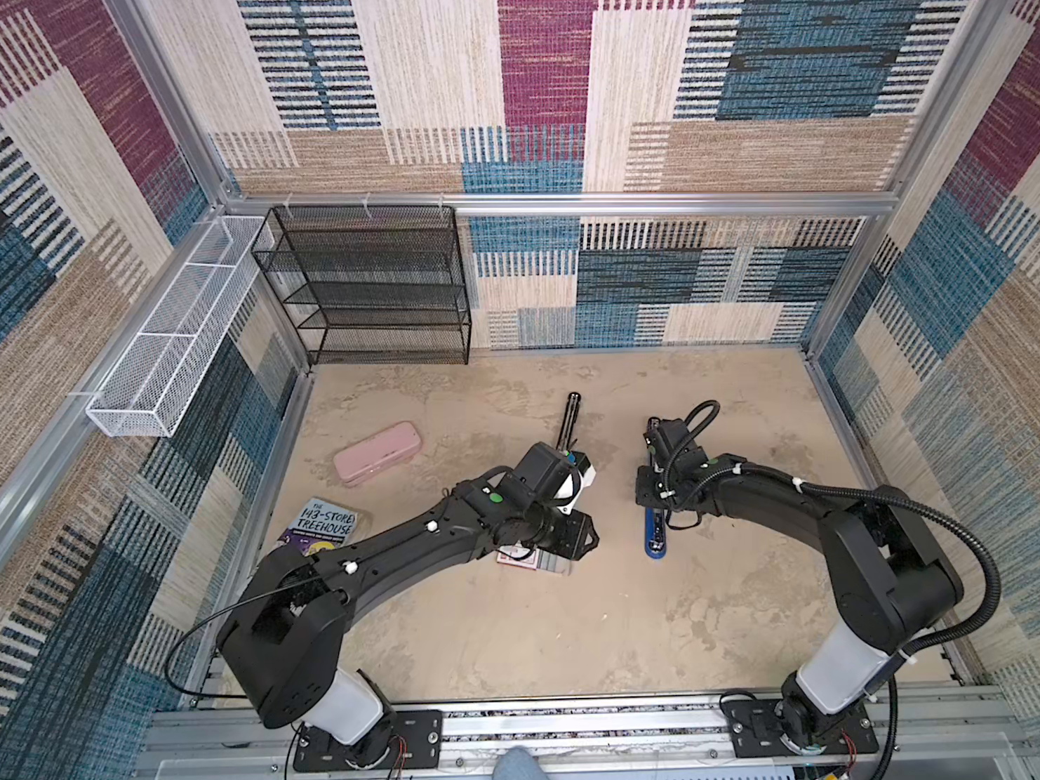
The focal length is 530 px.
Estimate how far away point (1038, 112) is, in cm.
71.1
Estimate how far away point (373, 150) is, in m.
0.90
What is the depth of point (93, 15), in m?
0.69
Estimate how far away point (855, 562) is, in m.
0.48
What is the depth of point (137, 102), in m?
0.77
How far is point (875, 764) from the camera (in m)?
0.72
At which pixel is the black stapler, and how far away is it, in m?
(573, 400), 1.119 m
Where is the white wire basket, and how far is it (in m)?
(149, 386), 0.718 m
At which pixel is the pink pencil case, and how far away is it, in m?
(354, 462), 1.018 m
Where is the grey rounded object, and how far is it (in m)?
(520, 779), 0.689 m
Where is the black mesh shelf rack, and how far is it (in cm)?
(359, 284), 112.5 cm
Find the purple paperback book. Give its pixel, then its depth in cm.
(320, 525), 93.5 cm
